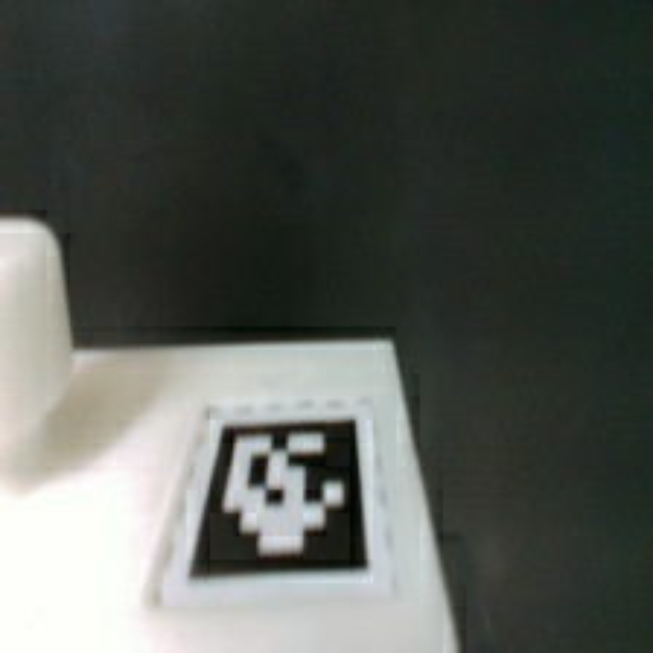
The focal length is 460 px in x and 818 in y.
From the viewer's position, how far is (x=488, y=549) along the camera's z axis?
16.2 cm

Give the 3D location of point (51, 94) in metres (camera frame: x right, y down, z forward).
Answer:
(-0.080, -0.037, 0.133)

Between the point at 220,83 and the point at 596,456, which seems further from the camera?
the point at 596,456

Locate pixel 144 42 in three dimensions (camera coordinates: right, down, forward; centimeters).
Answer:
(-5.3, -4.4, 13.0)

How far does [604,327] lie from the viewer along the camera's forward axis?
14.8cm

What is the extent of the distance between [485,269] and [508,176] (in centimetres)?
1.7

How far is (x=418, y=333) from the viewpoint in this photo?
0.483 feet

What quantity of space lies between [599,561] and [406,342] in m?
0.084

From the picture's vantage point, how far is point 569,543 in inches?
6.37

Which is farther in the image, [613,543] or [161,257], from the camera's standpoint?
[613,543]

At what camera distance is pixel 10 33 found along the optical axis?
129 mm

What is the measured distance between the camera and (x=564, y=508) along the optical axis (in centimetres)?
15.9

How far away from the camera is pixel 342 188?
5.46 inches

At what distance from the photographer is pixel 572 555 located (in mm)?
163

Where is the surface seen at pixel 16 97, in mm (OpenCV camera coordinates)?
(-91, -36, 133)

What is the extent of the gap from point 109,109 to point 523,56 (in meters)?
0.119

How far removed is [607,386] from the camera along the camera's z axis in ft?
0.496

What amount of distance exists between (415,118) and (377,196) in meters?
0.017

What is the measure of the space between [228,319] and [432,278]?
0.065 metres

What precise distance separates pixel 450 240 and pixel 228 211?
0.068m

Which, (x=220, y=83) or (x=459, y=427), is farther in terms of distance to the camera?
(x=459, y=427)
